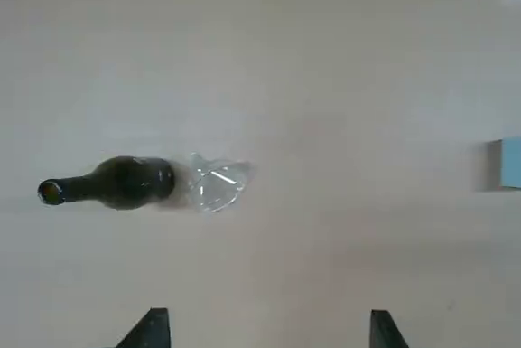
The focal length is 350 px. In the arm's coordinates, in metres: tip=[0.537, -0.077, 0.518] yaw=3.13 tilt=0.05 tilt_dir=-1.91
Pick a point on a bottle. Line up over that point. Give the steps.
Bottle: at (125, 183)
Going straight down, the gripper lands at: (286, 207)
Gap right in the image ≈ -0.232 m
Gap up in the image ≈ 0.051 m
Image right, in the arm's axes = (cos(yaw), sin(yaw)) = (cos(3.13), sin(3.13)) = (-1.000, 0.012)
Image up, in the arm's axes = (-sin(yaw), cos(yaw)) = (-0.012, -1.000)
Move = gap right * image right + gap up * image up = -0.232 * (-1.000, 0.012) + 0.051 * (-0.012, -1.000) = (0.231, -0.054) m
Target = tip + move = (0.537, -0.077) + (0.231, -0.054) = (0.768, -0.131) m
Distance to move = sqrt(0.231^2 + (-0.054)^2) = 0.237 m
Lined up to begin with (within 0.02 m)? 0.237 >= 0.02, so no
